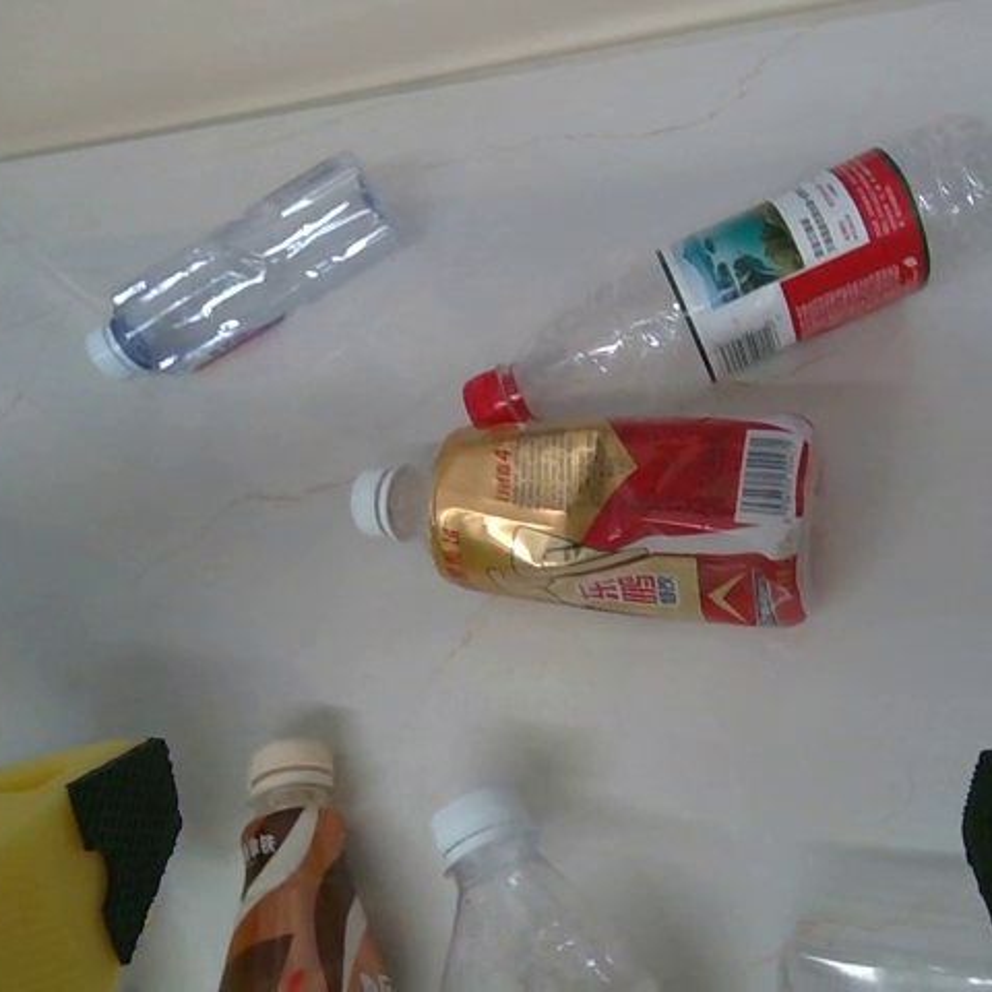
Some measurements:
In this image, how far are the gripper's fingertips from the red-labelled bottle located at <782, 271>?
About 25.1 centimetres
